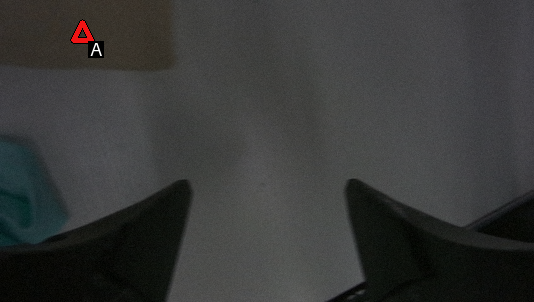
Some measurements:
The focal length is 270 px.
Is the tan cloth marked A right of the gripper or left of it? Hmm, left.
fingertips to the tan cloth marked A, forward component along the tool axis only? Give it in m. Still 0.091 meters.
